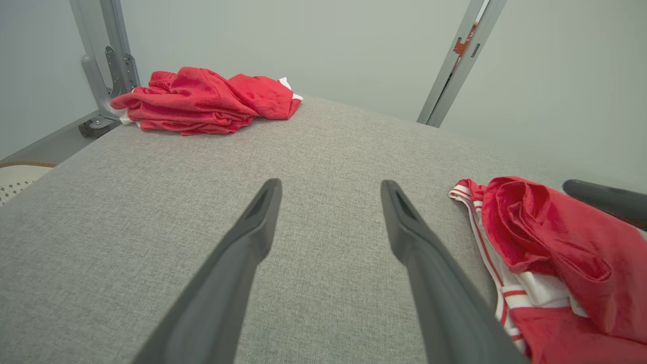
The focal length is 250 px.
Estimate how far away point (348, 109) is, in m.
0.446
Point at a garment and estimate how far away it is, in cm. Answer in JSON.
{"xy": [192, 102], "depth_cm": 26.9}
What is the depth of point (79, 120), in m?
0.697
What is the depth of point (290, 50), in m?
0.704
